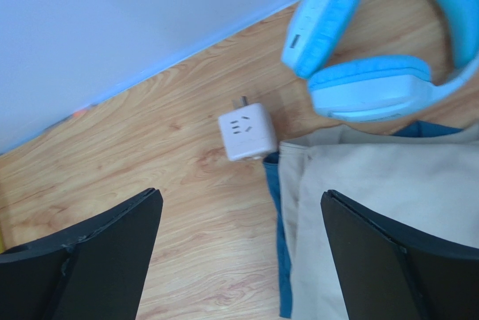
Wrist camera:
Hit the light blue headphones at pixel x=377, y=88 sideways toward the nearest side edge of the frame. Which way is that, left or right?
right
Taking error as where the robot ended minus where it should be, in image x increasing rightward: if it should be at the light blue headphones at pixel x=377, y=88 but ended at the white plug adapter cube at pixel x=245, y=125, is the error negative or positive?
negative
